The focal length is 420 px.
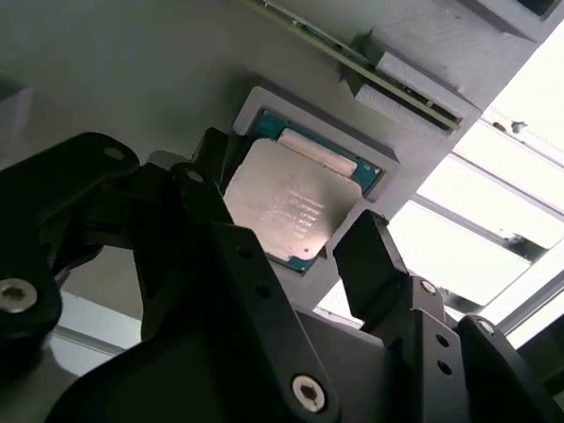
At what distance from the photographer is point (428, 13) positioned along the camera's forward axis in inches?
5.12

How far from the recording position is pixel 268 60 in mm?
138

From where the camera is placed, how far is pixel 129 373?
0.198 feet

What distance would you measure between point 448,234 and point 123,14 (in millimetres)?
152

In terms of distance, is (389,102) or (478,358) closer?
(478,358)

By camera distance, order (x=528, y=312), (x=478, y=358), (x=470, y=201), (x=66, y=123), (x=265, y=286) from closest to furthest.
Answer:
(x=265, y=286) → (x=478, y=358) → (x=66, y=123) → (x=470, y=201) → (x=528, y=312)

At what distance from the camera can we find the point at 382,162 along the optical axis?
0.479 feet

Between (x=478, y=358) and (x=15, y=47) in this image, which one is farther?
(x=15, y=47)

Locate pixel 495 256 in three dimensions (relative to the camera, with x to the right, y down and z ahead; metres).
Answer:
(0.095, 0.020, 0.190)

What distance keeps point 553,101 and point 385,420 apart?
0.448 ft

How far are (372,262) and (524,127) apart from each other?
0.083 meters

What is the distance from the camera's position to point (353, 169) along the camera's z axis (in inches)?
5.74

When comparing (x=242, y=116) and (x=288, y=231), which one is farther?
(x=288, y=231)

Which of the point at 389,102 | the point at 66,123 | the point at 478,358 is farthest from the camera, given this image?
the point at 66,123

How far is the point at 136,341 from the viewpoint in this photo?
8.69 inches

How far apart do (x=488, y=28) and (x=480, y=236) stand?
89 mm

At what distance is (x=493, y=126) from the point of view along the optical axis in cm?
15.9

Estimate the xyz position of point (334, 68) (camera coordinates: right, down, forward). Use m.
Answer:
(0.017, -0.048, 0.140)

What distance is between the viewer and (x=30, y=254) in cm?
6.4

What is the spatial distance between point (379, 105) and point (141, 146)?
8.7 centimetres

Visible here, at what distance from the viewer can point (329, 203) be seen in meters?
0.151

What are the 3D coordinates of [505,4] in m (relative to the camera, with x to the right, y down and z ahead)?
(0.057, -0.052, 0.108)

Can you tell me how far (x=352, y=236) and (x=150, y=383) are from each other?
9.7 cm
